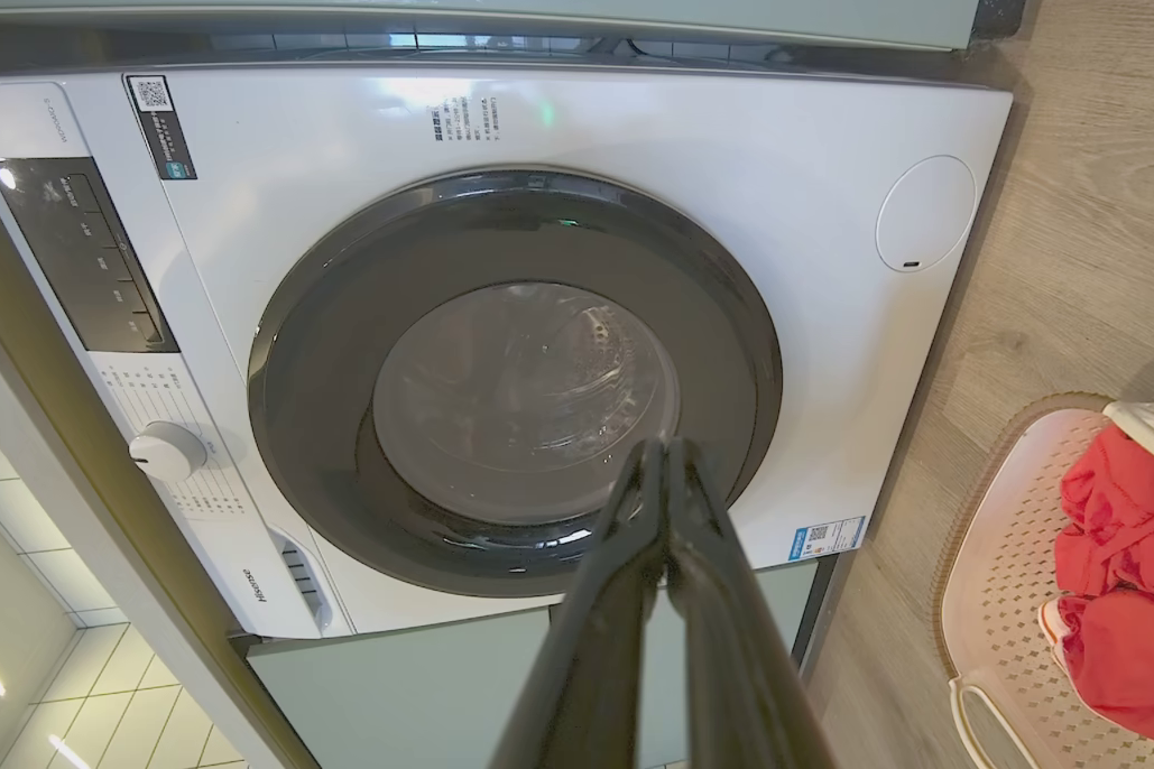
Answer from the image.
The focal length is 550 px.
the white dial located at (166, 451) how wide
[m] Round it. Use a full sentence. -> The white dial located at (166, 451) is approximately 0.06 meters in width.
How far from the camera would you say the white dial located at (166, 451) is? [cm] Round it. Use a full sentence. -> The distance from the camera to the white dial located at (166, 451) is 48 centimeters.
